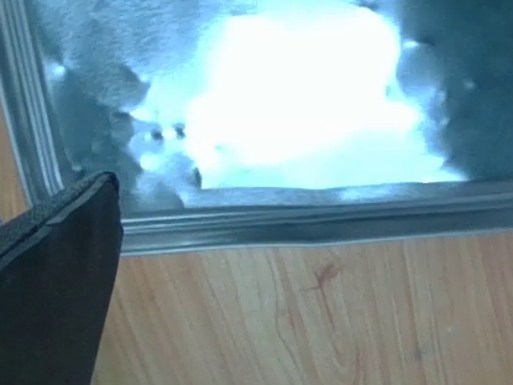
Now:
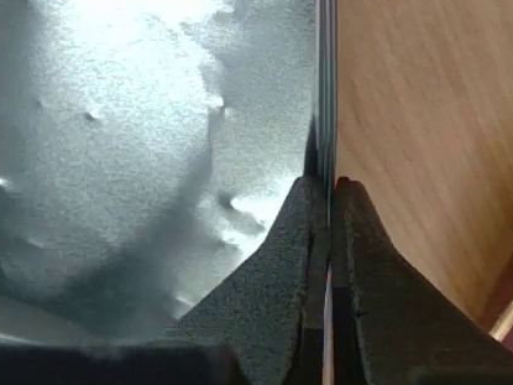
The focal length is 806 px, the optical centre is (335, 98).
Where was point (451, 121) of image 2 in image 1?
out of view
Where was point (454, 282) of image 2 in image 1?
out of view
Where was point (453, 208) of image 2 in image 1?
out of view
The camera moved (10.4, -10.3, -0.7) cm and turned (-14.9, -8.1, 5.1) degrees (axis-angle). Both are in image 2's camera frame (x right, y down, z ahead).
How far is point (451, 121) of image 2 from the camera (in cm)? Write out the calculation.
Same point in image 1: out of view, so can't triangulate
Depth ≈ 20.0 cm
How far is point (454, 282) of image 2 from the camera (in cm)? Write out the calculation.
Same point in image 1: out of view, so can't triangulate
Depth ≈ 23.5 cm
